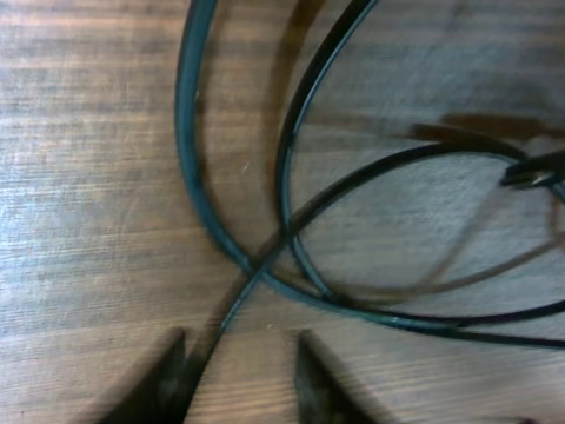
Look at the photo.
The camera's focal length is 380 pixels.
Quick one: depth of the point at (59, 34) in centimetres? No need to be exact. Reply in plain English.
6 cm, roughly.
Which one is closer up, the point at (313, 295) or the point at (266, 121)? Reply in plain English.
The point at (266, 121), by the look of it.
Say the depth of the point at (326, 131). I need it in centimetres. No need to be exact. Reply in plain English.
Roughly 9 cm from the viewpoint.
Need depth of the point at (549, 91) from the camera. I need it in centimetres. No need to be exact. Reply in plain English.
The camera is 10 cm from the point at (549, 91).
For this image, determine the depth of the point at (366, 118). I need it in centimetres. No need to be exact. Reply in plain English.
Depth: 9 cm.
Checking: how far is the point at (210, 245) from my camera right now in centimetres? No need to be exact. Reply in plain English.
It's 10 cm away.
